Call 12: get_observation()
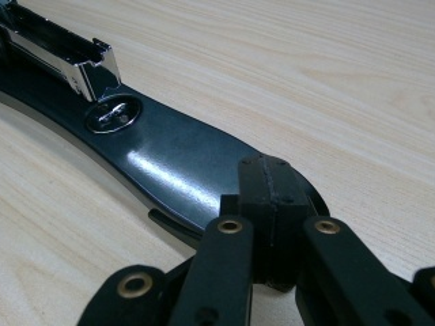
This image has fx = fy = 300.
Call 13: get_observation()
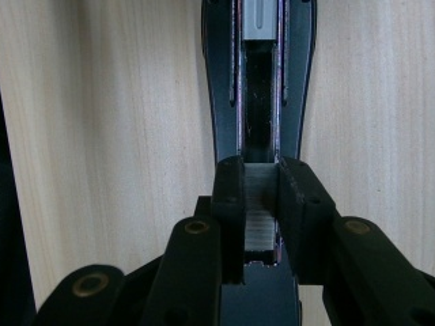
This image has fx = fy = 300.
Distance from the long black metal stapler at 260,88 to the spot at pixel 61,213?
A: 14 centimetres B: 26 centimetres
A
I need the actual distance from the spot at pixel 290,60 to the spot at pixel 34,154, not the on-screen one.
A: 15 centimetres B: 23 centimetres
A
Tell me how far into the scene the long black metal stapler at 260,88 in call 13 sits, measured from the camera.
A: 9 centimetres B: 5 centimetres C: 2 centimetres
A
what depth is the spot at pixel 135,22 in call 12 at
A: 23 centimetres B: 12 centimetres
A
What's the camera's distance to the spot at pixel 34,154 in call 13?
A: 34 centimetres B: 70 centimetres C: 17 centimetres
C
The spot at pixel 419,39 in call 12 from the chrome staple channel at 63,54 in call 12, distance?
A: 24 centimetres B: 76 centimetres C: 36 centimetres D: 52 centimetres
A
